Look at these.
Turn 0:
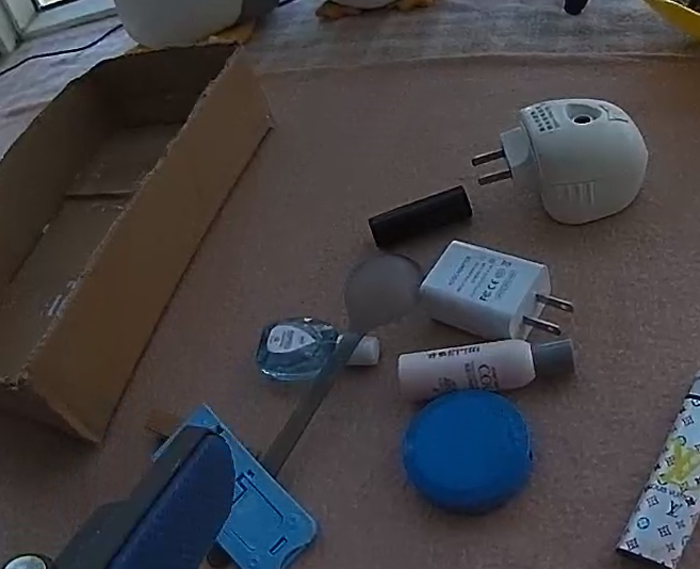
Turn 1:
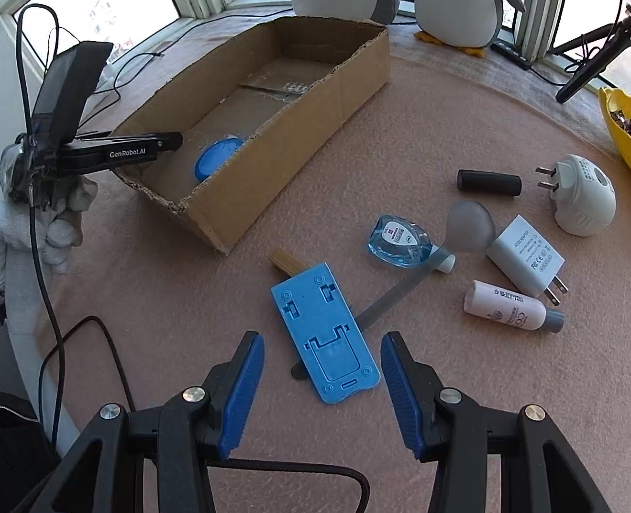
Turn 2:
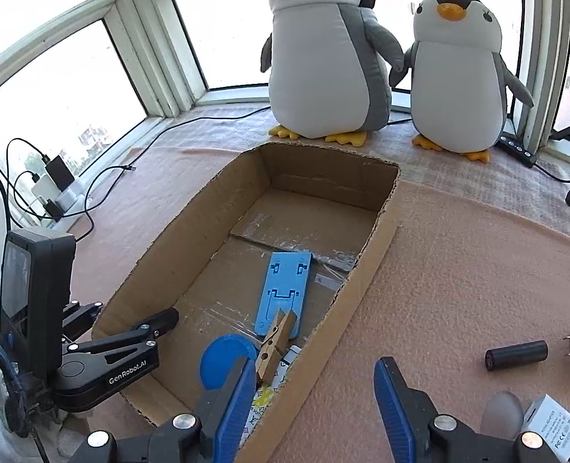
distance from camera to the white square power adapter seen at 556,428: 104 mm
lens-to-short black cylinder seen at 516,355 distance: 156 mm
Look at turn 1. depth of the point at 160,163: 267 mm
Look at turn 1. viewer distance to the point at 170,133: 251 mm
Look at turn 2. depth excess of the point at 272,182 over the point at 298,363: 205 mm
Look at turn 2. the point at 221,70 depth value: 617 mm
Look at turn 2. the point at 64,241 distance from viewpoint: 140 mm
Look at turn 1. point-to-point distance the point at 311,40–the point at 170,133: 198 mm
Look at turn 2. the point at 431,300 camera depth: 220 mm
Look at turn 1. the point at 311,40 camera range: 287 mm
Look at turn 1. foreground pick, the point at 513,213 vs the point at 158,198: the point at 158,198
